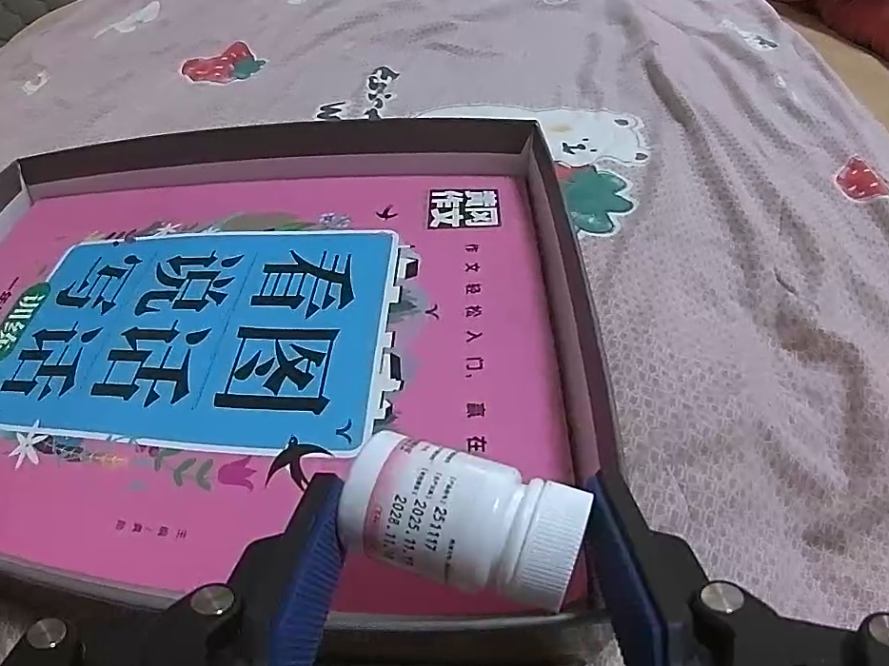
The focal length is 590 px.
1. Which is at a greater distance from the camera, the pill bottle at pixel (456,518) or the bedspread at pixel (853,410)?
bedspread
2. Could you tell me how long the pill bottle at pixel (456,518) is in the real world? (in millimeters) Number only.
45
3. need width of the pill bottle at pixel (456,518)
(in millimeters) Number only.
25
